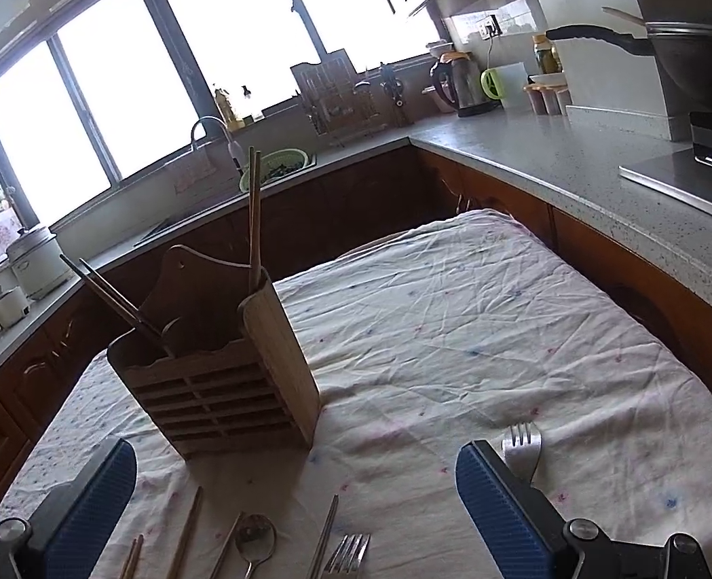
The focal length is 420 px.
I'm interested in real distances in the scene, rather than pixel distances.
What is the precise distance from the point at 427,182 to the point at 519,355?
3.733ft

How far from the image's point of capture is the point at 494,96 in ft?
3.93

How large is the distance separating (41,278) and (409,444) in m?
1.86

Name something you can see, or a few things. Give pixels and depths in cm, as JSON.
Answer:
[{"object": "spoon", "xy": [247, 564], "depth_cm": 24.1}, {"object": "grey counter", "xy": [623, 179], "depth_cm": 47.9}, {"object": "fork", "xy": [339, 577], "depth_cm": 20.6}, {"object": "wooden utensil holder", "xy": [220, 370], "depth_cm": 30.6}]

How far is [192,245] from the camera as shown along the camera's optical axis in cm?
149.4

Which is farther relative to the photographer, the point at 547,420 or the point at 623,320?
the point at 623,320

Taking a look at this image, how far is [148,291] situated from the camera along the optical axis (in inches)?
61.09

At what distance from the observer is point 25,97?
1.74m

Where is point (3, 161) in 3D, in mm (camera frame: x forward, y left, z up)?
(1812, 2115, 868)

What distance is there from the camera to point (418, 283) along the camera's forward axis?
1.756 ft

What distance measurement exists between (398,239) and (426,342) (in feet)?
0.96

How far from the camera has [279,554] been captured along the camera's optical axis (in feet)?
0.80

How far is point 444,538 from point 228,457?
0.717 ft

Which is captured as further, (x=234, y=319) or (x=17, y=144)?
(x=17, y=144)

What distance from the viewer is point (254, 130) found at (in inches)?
72.65

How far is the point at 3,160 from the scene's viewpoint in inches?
71.36

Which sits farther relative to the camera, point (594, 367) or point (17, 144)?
point (17, 144)

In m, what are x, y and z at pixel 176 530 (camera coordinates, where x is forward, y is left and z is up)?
(0.282, 0.145, -0.200)
